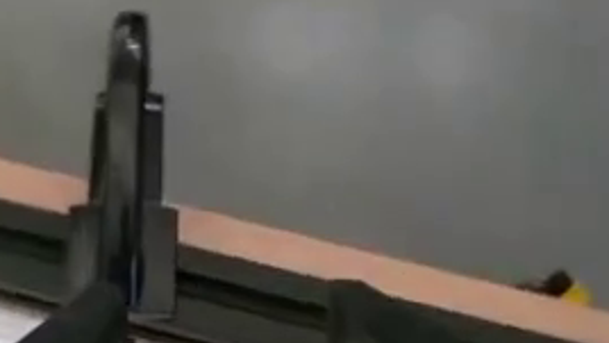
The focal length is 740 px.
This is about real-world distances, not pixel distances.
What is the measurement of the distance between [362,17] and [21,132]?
62.0 cm

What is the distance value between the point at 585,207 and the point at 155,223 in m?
1.191

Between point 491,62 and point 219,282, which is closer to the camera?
point 219,282

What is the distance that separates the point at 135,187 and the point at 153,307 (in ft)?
0.090

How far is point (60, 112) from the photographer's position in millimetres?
1123

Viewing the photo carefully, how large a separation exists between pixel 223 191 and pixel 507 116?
0.497 metres

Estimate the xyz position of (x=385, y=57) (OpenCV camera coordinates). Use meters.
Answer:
(0.129, -0.191, 1.308)

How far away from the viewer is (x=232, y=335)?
169mm

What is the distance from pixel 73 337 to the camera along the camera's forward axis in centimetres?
8.0

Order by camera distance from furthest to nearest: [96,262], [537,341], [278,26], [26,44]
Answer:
1. [278,26]
2. [26,44]
3. [537,341]
4. [96,262]

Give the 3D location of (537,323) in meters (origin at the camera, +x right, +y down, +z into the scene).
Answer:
(0.054, 0.036, 0.186)

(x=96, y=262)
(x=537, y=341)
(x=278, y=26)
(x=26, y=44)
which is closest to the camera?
(x=96, y=262)

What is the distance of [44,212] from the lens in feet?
0.565

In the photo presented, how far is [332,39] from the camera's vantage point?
130.3cm

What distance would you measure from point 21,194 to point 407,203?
3.438 feet

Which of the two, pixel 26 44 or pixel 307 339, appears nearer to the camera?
pixel 307 339

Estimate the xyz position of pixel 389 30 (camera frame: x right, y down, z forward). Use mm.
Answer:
(139, -242, 1337)

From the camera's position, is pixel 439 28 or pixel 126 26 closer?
pixel 126 26

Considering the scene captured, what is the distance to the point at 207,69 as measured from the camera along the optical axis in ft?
4.017

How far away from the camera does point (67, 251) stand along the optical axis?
6.45 inches

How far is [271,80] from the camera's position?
4.073ft

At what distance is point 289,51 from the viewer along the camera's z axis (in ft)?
4.183
